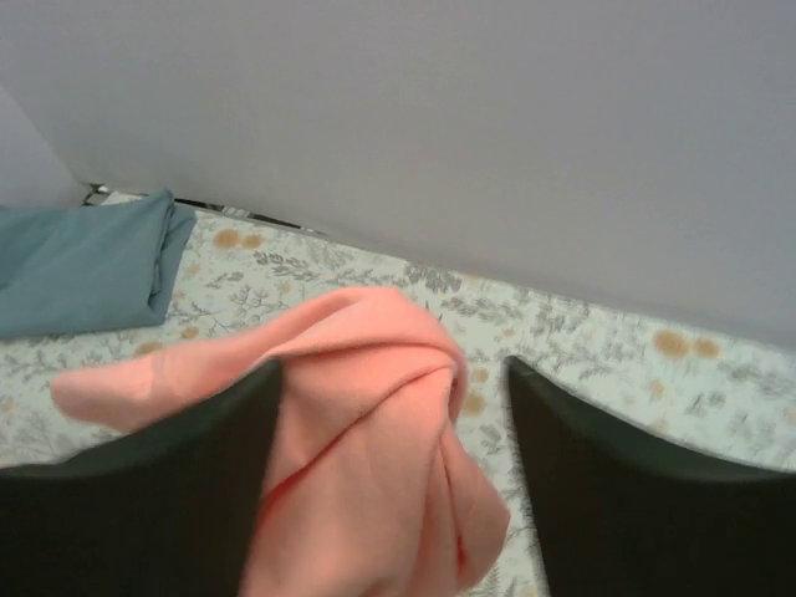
<question>L/R offset to the pink shirt at (362, 462) from the tips? (in meters) Use a full sentence.</question>
<answer>Lining my fingers up with the pink shirt at (362, 462) takes a sideways move of 0.008 m to the left.</answer>
<question>What's the z-distance of the pink shirt at (362, 462) from the camera? (in meters) Use a full sentence.</question>
<answer>Seen from the camera, the pink shirt at (362, 462) lies at a depth of 0.134 m.</answer>
